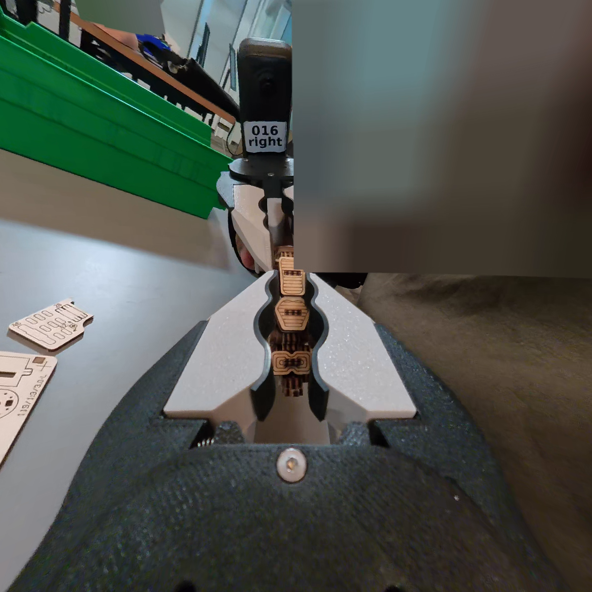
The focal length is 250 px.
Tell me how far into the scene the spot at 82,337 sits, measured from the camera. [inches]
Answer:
The spot at 82,337 appears at a camera distance of 6.4 inches.
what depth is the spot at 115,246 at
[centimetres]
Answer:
In this image, the depth of the spot at 115,246 is roughly 24.3 centimetres.
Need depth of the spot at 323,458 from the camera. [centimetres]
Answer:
The spot at 323,458 sits 5.1 centimetres from the camera.
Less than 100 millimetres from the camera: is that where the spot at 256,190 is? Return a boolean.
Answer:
False
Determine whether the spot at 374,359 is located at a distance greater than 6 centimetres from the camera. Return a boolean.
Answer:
True
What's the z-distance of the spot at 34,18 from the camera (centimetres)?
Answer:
Looking through the camera, the spot at 34,18 is about 228.4 centimetres away.
